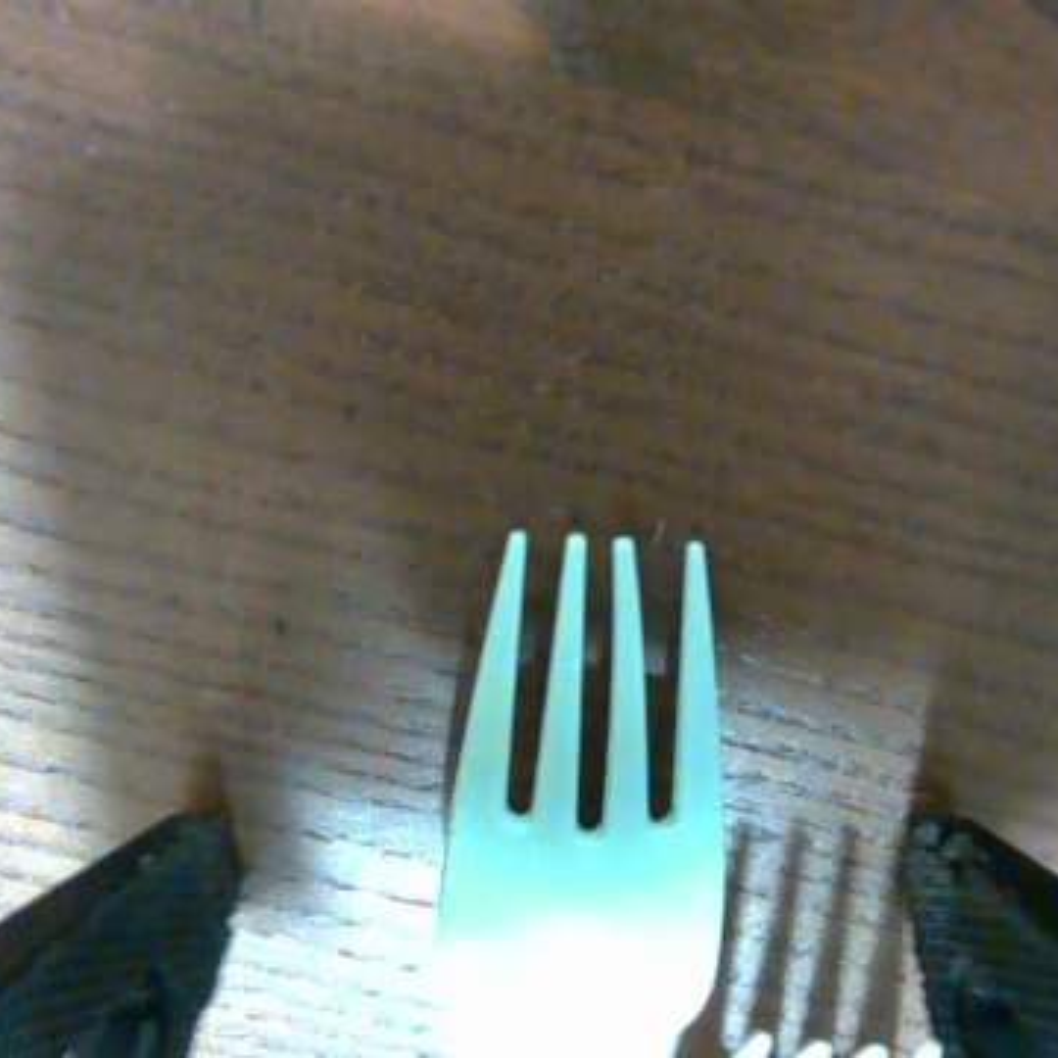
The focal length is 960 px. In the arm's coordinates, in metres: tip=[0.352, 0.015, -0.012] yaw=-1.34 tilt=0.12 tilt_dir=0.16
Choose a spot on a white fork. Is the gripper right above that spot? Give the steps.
White fork: pixel (580, 909)
Where the gripper would land: (548, 868)
Gap right in the image ~ 0.003 m
Gap up in the image ~ 0.004 m
Image right, in the arm's axes = (cos(yaw), sin(yaw)) = (cos(-1.34), sin(-1.34)) = (0.229, -0.973)
Image up, in the arm's axes = (-sin(yaw), cos(yaw)) = (0.973, 0.229)
Move = gap right * image right + gap up * image up = 0.003 * (0.229, -0.973) + 0.004 * (0.973, 0.229) = (0.005, -0.002) m
New position = tip + move = (0.352, 0.015) + (0.005, -0.002) = (0.357, 0.013) m
Length of the move = sqrt(0.005**2 + (-0.002)**2) = 0.005 m
Lined up (within 0.02 m)? 0.005 < 0.02, so yes
